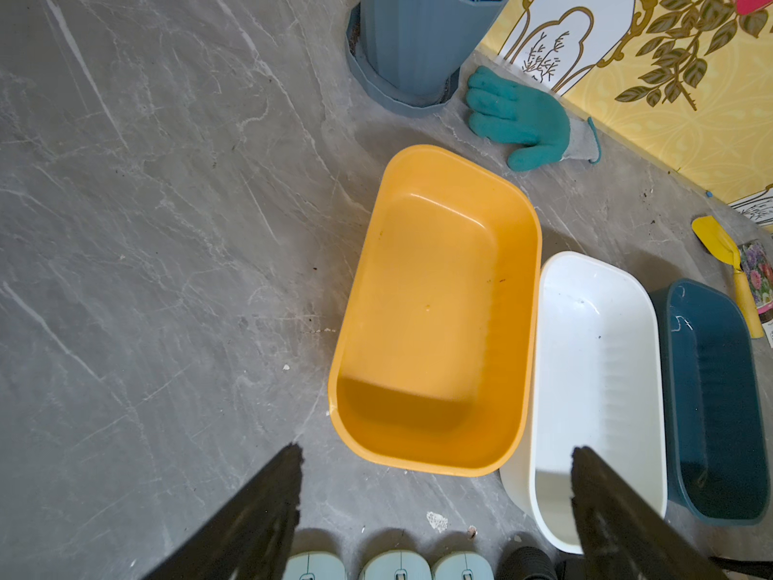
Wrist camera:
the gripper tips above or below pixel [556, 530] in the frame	above
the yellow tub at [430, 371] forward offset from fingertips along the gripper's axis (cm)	17.8
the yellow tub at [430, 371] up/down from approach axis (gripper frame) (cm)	down: 12.3
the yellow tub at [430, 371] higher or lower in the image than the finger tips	higher
